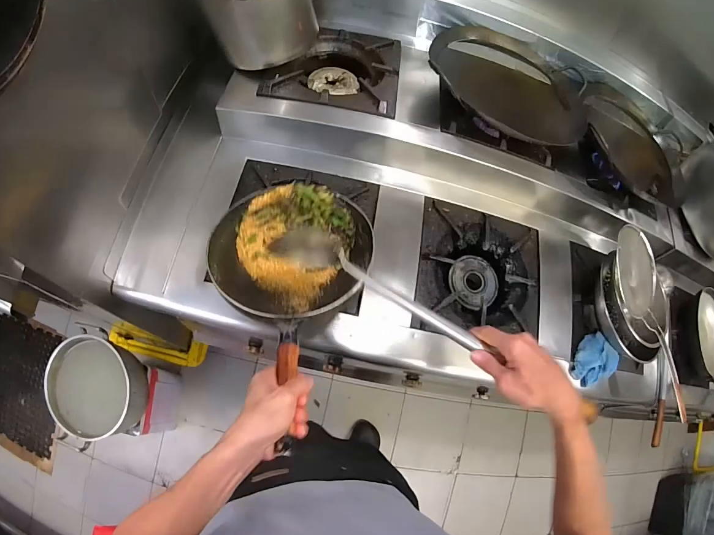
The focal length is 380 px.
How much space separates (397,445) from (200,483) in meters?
1.20

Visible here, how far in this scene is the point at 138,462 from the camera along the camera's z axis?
1.14 meters

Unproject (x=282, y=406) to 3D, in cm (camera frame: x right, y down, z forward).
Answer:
(-7.4, 14.5, 36.9)

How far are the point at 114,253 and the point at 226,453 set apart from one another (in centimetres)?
52.6

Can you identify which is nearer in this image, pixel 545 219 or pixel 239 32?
pixel 239 32

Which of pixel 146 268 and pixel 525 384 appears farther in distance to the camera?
pixel 146 268

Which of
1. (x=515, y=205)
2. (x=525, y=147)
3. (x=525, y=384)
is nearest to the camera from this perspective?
(x=525, y=384)

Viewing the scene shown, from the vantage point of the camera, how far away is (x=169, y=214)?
733 mm

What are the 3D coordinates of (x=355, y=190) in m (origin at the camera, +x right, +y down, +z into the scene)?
(-0.002, -0.166, 0.807)

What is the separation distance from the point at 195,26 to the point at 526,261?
947mm

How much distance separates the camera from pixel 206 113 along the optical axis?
83.9cm

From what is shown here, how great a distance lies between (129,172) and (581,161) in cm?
109.1

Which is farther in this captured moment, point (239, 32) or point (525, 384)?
point (239, 32)

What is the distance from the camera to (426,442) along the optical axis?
1.37 metres

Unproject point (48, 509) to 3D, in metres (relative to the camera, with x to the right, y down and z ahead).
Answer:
(-1.273, 1.061, 0.947)

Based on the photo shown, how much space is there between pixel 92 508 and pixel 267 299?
1.32 m

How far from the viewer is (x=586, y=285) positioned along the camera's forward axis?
2.827ft

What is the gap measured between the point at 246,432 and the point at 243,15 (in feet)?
2.44

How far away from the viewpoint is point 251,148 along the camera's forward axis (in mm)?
847

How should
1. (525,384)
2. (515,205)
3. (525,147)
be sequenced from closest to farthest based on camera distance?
1. (525,384)
2. (525,147)
3. (515,205)

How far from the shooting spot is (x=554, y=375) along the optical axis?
1.252 ft

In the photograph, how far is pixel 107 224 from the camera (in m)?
0.63

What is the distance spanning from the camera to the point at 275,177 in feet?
2.62
